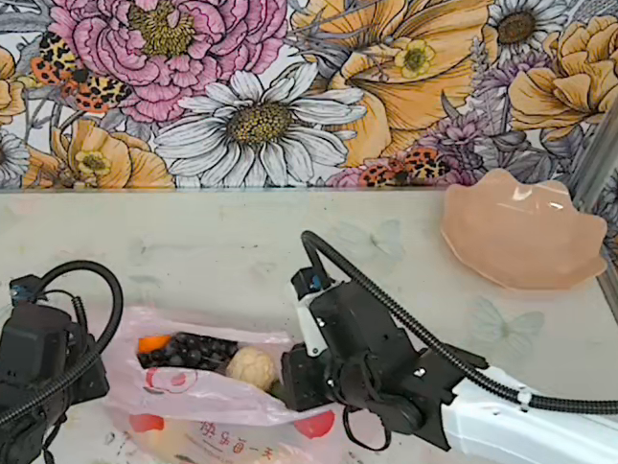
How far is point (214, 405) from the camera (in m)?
0.809
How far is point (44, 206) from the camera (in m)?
1.253
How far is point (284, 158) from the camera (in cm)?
122.8
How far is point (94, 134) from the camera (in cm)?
119.1
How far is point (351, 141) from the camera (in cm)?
120.3
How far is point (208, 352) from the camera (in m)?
0.978
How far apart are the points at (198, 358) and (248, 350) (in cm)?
6.8
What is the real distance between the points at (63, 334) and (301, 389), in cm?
26.1
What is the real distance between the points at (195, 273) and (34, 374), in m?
0.495
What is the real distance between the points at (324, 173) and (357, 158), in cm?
6.2
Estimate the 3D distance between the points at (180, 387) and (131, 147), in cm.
51.5
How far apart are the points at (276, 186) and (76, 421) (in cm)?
54.4
